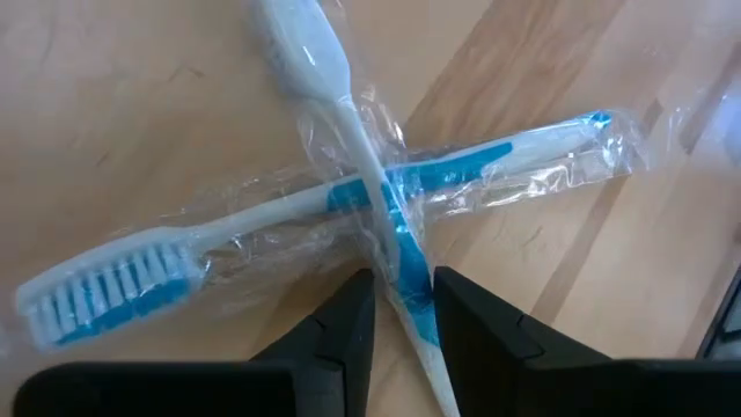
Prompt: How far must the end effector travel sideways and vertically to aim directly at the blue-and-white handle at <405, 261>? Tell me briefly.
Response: Just 1 millimetre to the left and 7 millimetres up.

